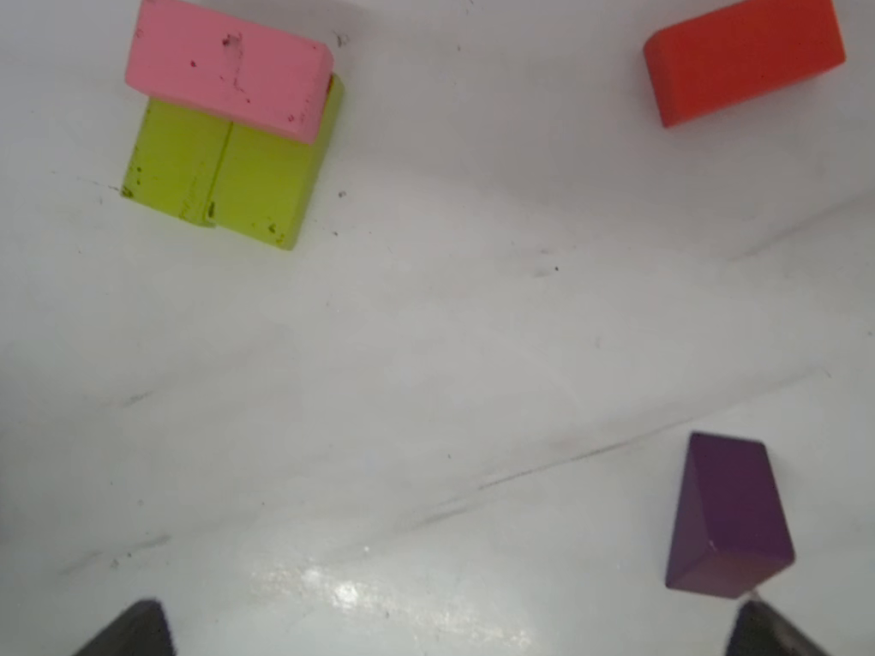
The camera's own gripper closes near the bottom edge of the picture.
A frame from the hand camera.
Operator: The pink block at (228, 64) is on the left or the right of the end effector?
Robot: Left.
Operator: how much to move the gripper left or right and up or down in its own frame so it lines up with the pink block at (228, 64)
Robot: You'd move 6.7 centimetres to the left and 6.9 centimetres up.
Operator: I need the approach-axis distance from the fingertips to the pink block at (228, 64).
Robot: It's 13.7 centimetres.
